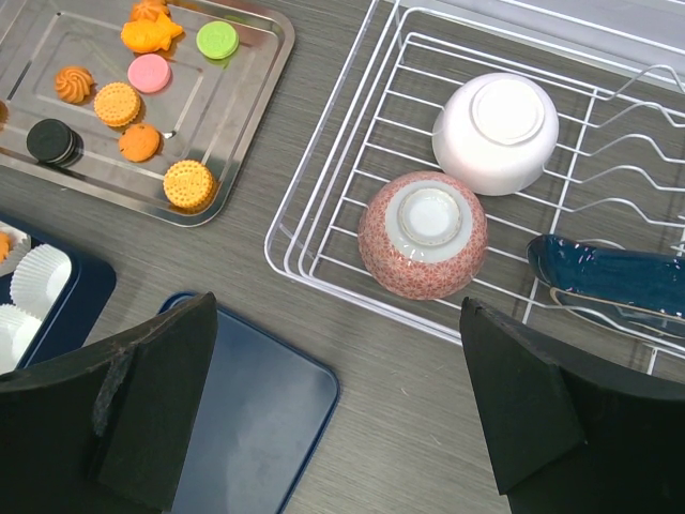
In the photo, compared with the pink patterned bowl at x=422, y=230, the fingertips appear lower.
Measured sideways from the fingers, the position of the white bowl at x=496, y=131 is 12.6 cm right.
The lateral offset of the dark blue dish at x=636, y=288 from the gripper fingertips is 18.7 cm right.
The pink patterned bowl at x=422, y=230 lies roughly 19.0 cm from the fingertips.
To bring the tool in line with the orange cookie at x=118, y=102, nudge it left.
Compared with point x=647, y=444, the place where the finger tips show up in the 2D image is higher.
